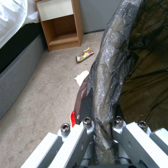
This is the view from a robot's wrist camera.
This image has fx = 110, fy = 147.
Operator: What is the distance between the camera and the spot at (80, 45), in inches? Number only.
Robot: 47.4
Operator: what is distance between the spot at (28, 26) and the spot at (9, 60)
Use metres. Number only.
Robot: 0.315
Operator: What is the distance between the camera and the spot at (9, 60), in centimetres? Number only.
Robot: 82.7
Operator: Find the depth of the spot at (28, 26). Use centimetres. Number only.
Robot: 100.9
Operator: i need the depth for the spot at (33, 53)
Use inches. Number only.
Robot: 41.1
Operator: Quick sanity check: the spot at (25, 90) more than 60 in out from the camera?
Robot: no
